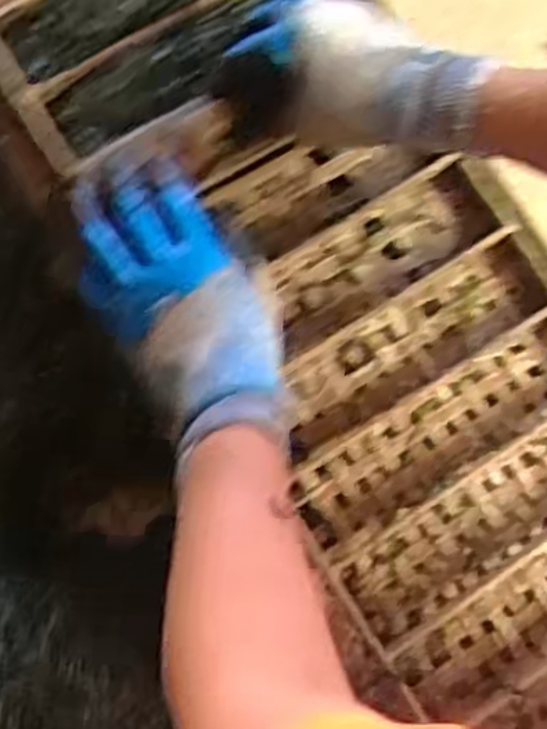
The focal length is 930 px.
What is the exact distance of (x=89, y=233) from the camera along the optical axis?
54.8cm

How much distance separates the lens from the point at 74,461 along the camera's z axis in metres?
0.658

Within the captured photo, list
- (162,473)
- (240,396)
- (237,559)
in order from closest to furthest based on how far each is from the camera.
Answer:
(237,559), (240,396), (162,473)

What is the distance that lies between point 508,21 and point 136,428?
39.1cm

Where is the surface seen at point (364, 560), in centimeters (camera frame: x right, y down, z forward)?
(5.8, 12.4, 59.1)

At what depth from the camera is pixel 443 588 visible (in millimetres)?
592

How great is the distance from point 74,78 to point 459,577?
1.341 feet

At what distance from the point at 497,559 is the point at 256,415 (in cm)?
20.0

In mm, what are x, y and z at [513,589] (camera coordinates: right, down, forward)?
(152, 143, 594)

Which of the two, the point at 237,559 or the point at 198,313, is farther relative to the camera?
the point at 198,313

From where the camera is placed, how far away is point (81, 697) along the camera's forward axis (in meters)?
0.549

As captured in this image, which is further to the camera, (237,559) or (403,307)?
(403,307)

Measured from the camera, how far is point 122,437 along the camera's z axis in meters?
0.662

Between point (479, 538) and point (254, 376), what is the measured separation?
19.3 cm

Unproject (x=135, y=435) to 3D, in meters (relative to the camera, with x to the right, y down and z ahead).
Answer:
(-0.099, 0.050, 0.663)

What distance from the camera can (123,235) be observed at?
1.793ft

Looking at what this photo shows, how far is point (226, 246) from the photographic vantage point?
1.806 ft

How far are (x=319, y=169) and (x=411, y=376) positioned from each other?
156mm

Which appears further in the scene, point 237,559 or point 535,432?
point 535,432

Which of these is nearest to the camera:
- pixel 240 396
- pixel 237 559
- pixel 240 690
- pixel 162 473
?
pixel 240 690

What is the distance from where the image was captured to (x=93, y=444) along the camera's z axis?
660 mm

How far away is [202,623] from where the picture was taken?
0.395 metres

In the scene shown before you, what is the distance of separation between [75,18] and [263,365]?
278 mm
